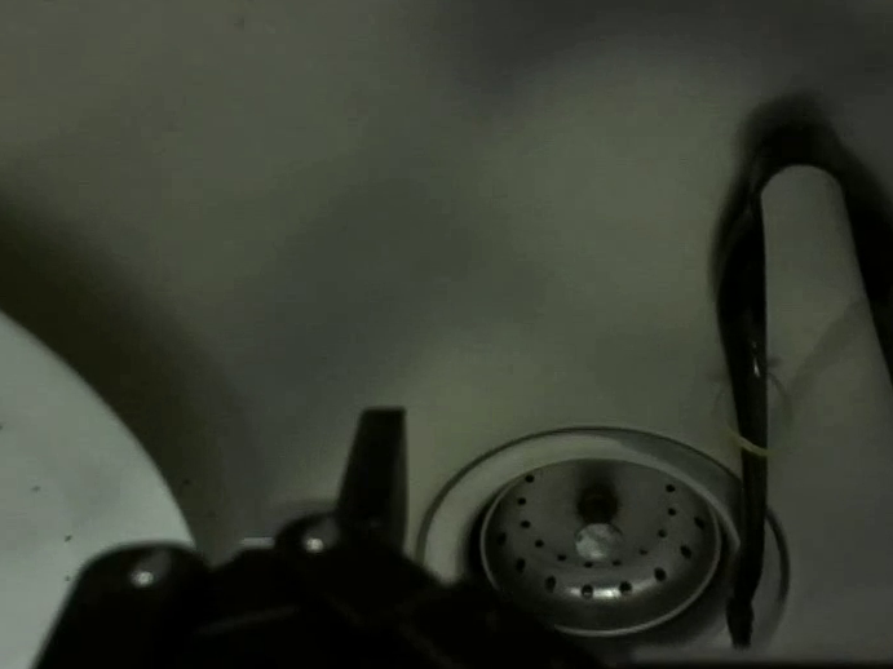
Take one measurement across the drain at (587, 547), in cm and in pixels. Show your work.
Actual size ≈ 7.7 cm
Edges: (481, 547), (723, 547)
Size in pixels = 723 - 481 = 242 px
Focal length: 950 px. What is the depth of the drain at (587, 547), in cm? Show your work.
Depth = focal length · actual size / size in pixels = 950 · 7.7 / 242 = 30.2 cm
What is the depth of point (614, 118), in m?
0.225
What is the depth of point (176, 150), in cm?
24.0
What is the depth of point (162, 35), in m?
0.224
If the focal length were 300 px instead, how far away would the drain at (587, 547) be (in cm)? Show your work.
Depth = focal length · actual size / size in pixels = 300 · 7.7 / 242 = 9.5 cm
